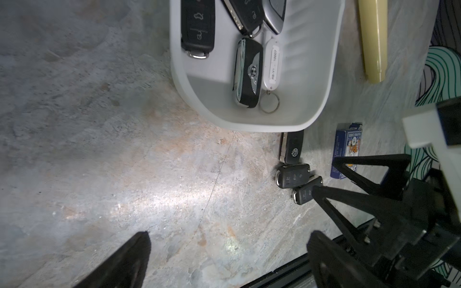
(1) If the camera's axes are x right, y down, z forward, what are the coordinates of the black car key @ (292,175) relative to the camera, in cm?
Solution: 9.6, 4.1, 24.1
